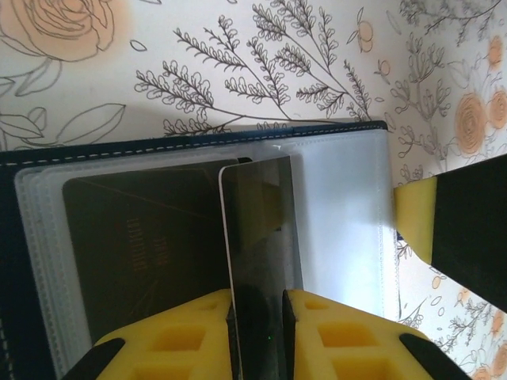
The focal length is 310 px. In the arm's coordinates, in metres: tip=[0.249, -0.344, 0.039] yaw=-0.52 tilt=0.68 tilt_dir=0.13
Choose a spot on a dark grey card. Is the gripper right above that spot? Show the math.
Dark grey card: pixel (261, 229)
Going straight down, the gripper lands at: (262, 303)
Gap right in the picture ≈ 0.001 m
Gap up in the picture ≈ 0.022 m
Picture right, in the arm's axes = (cos(yaw), sin(yaw)) = (cos(-0.52), sin(-0.52)) = (0.868, -0.497)
Picture up, in the arm's axes = (-sin(yaw), cos(yaw)) = (0.497, 0.868)
Move = gap right × picture right + gap up × picture up = 0.001 × (0.868, -0.497) + 0.022 × (0.497, 0.868) = (0.012, 0.019) m
New position = tip + move = (0.249, -0.344) + (0.012, 0.019) = (0.261, -0.325) m
Length of the move = √(0.012² + 0.019²) = 0.022 m
Lined up (within 0.02 m)? 0.022 ≥ 0.02, so no
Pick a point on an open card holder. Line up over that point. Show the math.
Open card holder: pixel (198, 144)
Going straight down, the gripper lands at: (262, 303)
Gap right in the picture ≈ -0.011 m
Gap up in the picture ≈ 0.049 m
Picture right, in the arm's axes = (cos(yaw), sin(yaw)) = (cos(-0.52), sin(-0.52)) = (0.868, -0.497)
Picture up, in the arm's axes = (-sin(yaw), cos(yaw)) = (0.497, 0.868)
Move = gap right × picture right + gap up × picture up = -0.011 × (0.868, -0.497) + 0.049 × (0.497, 0.868) = (0.015, 0.048) m
New position = tip + move = (0.249, -0.344) + (0.015, 0.048) = (0.264, -0.296) m
Length of the move = √(0.015² + 0.048²) = 0.050 m
Already lined up (within 0.02 m)? 0.050 ≥ 0.02, so no
